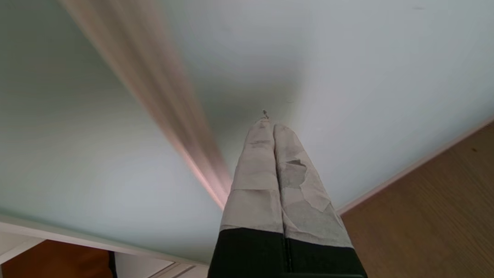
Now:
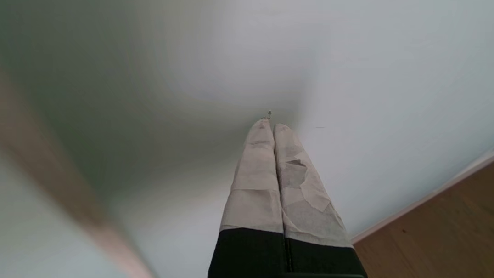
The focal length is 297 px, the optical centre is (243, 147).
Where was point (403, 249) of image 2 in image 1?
[472, 168]
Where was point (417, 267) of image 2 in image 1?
[489, 185]
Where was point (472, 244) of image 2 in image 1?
out of view
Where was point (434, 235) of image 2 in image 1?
out of view
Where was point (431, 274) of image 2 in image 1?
out of view
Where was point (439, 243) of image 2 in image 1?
out of view
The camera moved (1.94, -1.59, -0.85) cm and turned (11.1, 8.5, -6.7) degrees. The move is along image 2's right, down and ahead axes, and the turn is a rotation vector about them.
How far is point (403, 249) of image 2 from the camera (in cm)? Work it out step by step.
Match in image 1: (472, 168)
Lens distortion: small
With the camera's turn undone = (472, 168) rotated by (-11.1, -8.5, 6.7) degrees = (409, 246)
Disparity in x = 409 - 403 = 6 px, too small to triangulate
Depth by eye ≈ 95.4 cm
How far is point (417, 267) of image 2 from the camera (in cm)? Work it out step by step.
Match in image 1: (489, 185)
Lens distortion: small
With the camera's turn undone = (489, 185) rotated by (-11.1, -8.5, 6.7) degrees = (424, 264)
Disparity in x = 424 - 417 = 7 px, too small to triangulate
Depth by eye ≈ 92.9 cm
